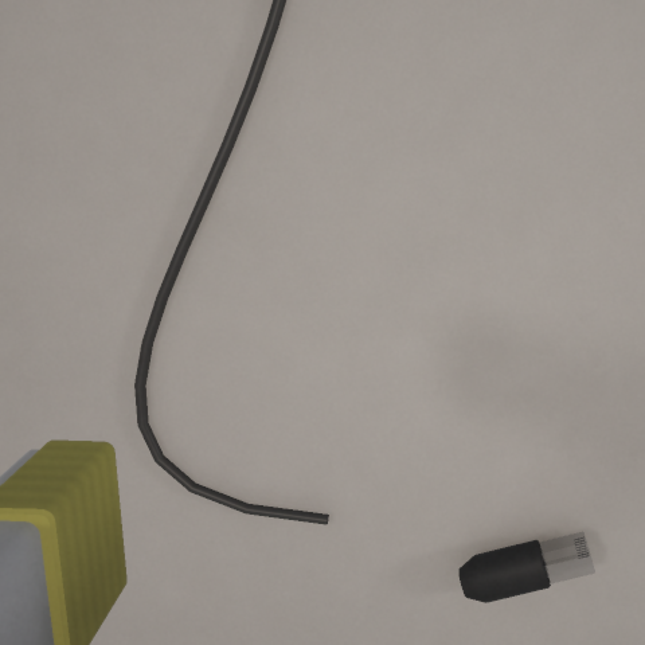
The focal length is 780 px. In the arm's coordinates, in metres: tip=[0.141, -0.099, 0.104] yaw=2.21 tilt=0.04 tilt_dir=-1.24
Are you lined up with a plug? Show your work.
Plug: pixel (524, 567)
Going straight down, the gripper lands at: (438, 313)
Offset right in the image ≈ 0.030 m
Offset up in the image ≈ -0.078 m
Image right, in the arm's axes = (cos(yaw), sin(yaw)) = (cos(2.21), sin(2.21)) = (-0.597, 0.803)
Image up, in the arm's axes = (-sin(yaw), cos(yaw)) = (-0.803, -0.597)
Move = offset right × image right + offset up × image up = 0.030 × (-0.597, 0.803) + (-0.078) × (-0.803, -0.597) = (0.045, 0.071) m
Goal = tip + move = (0.141, -0.099) + (0.045, 0.071) = (0.186, -0.028) m
Distance to move = √(0.045² + 0.071²) = 0.084 m
Lined up (within 0.02 m)? 0.084 ≥ 0.02, so no
